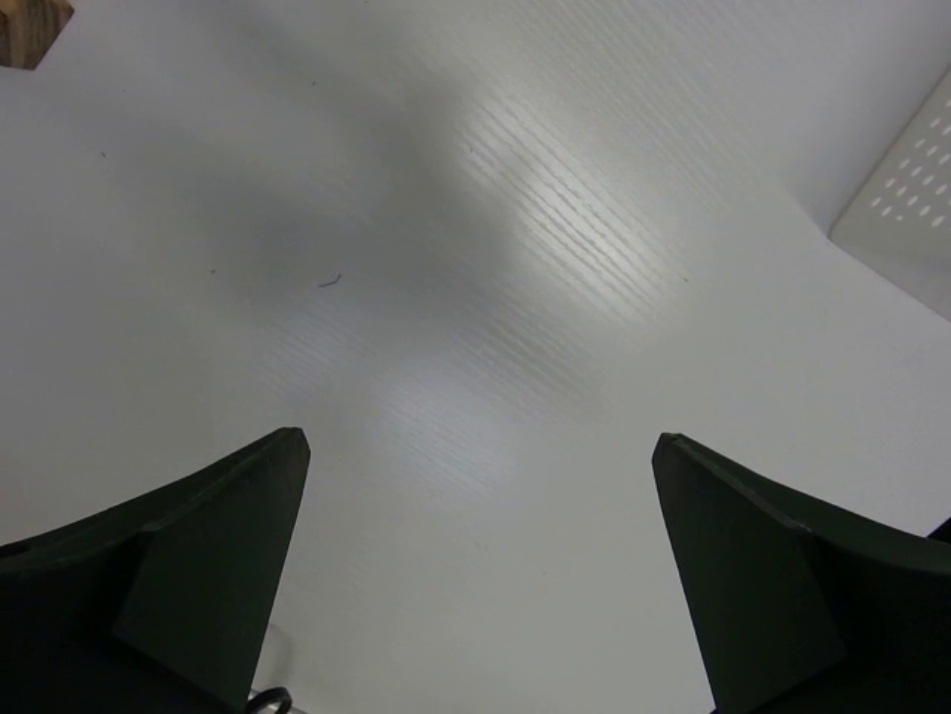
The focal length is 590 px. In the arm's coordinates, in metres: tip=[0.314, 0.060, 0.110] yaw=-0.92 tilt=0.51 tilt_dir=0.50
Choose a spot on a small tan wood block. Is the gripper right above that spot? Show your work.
Small tan wood block: pixel (34, 36)
Where the gripper would land: (454, 314)
Offset right in the image: about -0.146 m
Offset up in the image: about 0.110 m
Image right, in the arm's axes = (cos(yaw), sin(yaw)) = (cos(-0.92), sin(-0.92)) = (0.606, -0.796)
Image up, in the arm's axes = (-sin(yaw), cos(yaw)) = (0.796, 0.606)
Move = offset right * image right + offset up * image up = -0.146 * (0.606, -0.796) + 0.110 * (0.796, 0.606) = (-0.001, 0.183) m
New position = tip + move = (0.314, 0.060) + (-0.001, 0.183) = (0.313, 0.243) m
Length of the move = sqrt((-0.001)^2 + 0.183^2) = 0.183 m
Lined up (within 0.02 m)? 0.183 >= 0.02, so no
